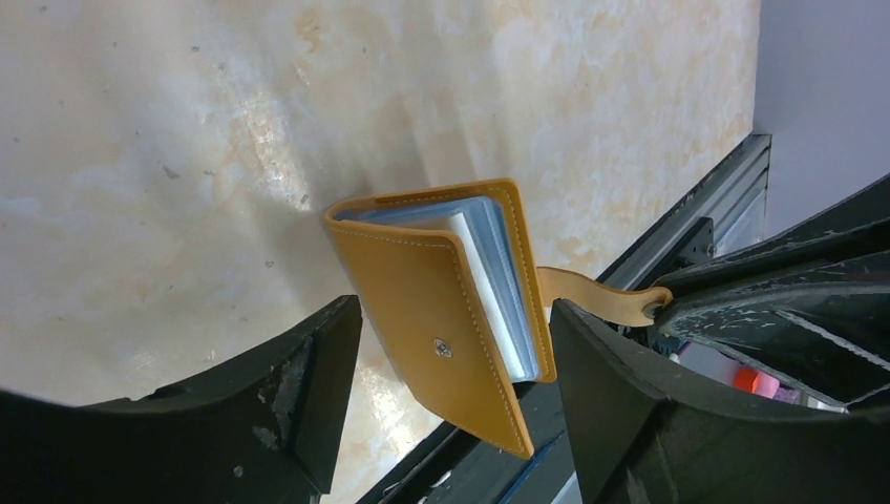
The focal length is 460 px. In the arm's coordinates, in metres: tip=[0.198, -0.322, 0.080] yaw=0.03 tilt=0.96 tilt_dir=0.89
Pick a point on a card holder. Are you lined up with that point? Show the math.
Card holder: at (406, 261)
Going straight down, the gripper lands at: (452, 310)
Error right in the picture ≈ -0.008 m
Error up in the picture ≈ 0.015 m
Picture right, in the arm's axes = (cos(yaw), sin(yaw)) = (cos(0.03), sin(0.03)) = (1.000, 0.030)
Picture up, in the arm's axes = (-sin(yaw), cos(yaw)) = (-0.030, 1.000)
Move = error right × picture right + error up × picture up = -0.008 × (1.000, 0.030) + 0.015 × (-0.030, 1.000) = (-0.008, 0.015) m
New position = tip + move = (0.198, -0.322) + (-0.008, 0.015) = (0.190, -0.307) m
Distance to move = √((-0.008)² + 0.015²) = 0.017 m
Lined up (within 0.02 m)? 0.017 < 0.02, so yes
